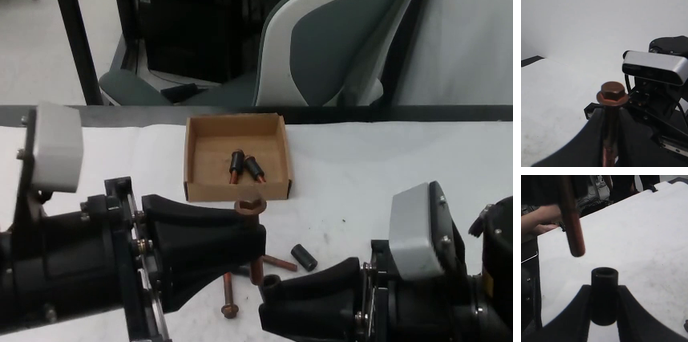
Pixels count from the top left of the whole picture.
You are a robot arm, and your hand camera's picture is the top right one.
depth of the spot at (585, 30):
73.4 cm
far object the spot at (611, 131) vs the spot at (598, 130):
the spot at (611, 131)
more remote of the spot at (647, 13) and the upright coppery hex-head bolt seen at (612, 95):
the spot at (647, 13)
